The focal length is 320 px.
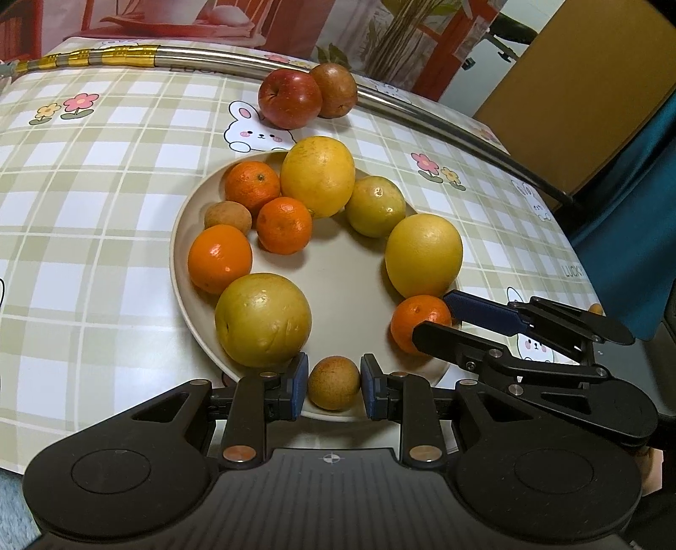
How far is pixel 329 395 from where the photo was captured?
0.136 metres

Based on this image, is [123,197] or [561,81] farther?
[561,81]

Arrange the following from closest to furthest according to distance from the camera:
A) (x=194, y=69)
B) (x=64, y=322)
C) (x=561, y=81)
(x=64, y=322) → (x=194, y=69) → (x=561, y=81)

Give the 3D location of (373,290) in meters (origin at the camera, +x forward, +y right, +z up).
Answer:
(0.221, 0.028, -0.003)

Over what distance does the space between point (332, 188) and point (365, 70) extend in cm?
64.8

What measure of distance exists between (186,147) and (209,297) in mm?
144

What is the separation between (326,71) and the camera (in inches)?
10.97

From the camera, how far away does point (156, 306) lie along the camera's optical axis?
0.525 ft

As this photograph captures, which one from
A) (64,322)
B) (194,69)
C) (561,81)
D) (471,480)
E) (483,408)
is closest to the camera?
(471,480)

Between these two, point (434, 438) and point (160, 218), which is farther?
point (160, 218)

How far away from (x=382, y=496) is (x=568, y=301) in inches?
17.47

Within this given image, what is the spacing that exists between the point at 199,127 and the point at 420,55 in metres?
0.657

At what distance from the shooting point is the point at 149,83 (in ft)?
0.839

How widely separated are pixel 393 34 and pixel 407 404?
789 mm

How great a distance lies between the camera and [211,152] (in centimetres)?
23.6

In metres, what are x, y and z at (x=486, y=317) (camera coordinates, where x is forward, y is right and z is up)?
(0.189, 0.100, -0.021)

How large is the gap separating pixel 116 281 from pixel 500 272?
34.6cm

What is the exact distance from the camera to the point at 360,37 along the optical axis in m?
0.560

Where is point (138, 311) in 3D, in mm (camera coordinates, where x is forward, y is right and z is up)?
(154, -109, -15)

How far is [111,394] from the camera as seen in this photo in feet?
0.416

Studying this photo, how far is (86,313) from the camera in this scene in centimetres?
13.9

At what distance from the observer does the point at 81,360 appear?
12.6 cm
